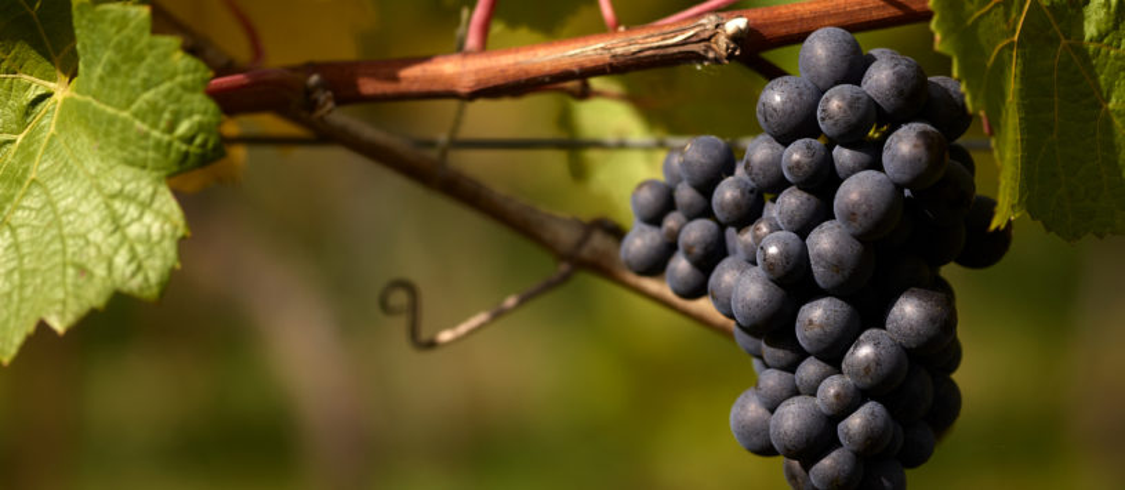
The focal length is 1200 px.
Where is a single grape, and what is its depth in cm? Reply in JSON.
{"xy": [838, 258], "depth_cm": 21.6}
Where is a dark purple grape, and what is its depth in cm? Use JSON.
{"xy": [983, 238], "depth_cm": 24.1}
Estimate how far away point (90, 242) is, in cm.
23.6
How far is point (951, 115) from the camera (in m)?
0.220
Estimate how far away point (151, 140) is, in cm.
23.4
